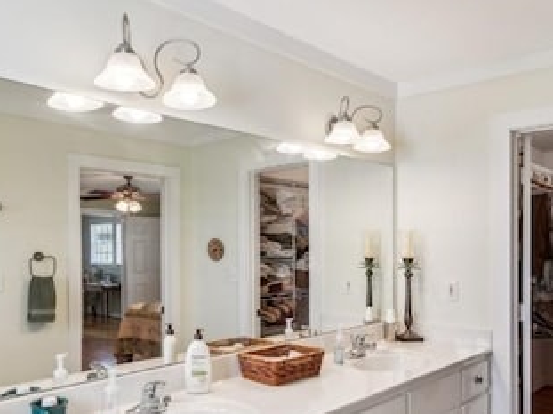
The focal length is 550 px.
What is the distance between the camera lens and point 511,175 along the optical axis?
273 cm

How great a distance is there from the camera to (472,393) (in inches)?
102

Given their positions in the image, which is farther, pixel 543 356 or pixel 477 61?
pixel 543 356

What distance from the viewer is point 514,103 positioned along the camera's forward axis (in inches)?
109

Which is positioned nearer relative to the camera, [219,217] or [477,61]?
[219,217]

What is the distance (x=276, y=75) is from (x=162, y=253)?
92 cm

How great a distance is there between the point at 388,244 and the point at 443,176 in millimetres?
454

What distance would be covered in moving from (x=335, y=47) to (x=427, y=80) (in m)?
0.69

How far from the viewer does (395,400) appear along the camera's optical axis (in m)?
2.04

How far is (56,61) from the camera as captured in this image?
1629 mm

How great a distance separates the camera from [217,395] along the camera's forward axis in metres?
1.87

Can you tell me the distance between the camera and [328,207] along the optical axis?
9.07 ft

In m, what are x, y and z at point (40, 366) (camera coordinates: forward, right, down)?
(1.61, -0.72, 0.49)

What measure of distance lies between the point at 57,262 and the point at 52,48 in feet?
2.09

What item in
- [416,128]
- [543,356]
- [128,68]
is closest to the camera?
[128,68]

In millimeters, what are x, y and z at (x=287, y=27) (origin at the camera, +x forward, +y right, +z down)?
(2332, 38, -729)

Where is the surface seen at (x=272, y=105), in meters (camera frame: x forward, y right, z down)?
(2.37, -0.02, -0.42)

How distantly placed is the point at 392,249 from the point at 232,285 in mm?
1140

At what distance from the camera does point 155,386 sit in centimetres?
170

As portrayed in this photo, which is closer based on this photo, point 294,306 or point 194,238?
point 194,238

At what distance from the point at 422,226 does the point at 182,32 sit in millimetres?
1659

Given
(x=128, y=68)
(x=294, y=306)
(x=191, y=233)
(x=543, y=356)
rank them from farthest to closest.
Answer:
(x=543, y=356) → (x=294, y=306) → (x=191, y=233) → (x=128, y=68)

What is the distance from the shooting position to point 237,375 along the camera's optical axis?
2149mm
